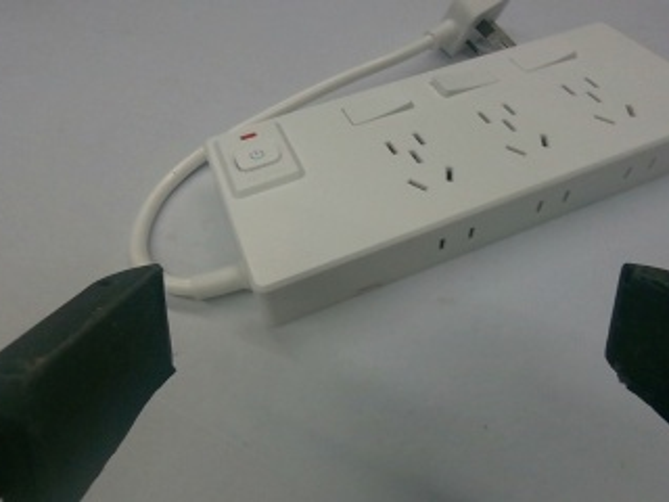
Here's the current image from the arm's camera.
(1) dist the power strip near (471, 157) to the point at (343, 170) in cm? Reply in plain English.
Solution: A string stretched from the power strip near (471, 157) to the point at (343, 170) would measure 5.1 cm.
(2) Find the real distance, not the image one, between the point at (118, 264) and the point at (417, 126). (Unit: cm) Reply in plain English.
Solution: Going straight from the point at (118, 264) to the point at (417, 126) covers 13.7 cm.
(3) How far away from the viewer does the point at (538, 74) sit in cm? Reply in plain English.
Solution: The point at (538, 74) is at a depth of 20.7 cm.
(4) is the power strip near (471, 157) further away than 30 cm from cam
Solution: no
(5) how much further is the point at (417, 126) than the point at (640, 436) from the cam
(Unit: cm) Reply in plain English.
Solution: From the camera, the point at (417, 126) is more distant than the point at (640, 436) by 5.6 cm.
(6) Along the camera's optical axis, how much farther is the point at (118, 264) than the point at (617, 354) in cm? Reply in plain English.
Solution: The front-to-back separation from the point at (617, 354) back to the point at (118, 264) is 10.1 cm.
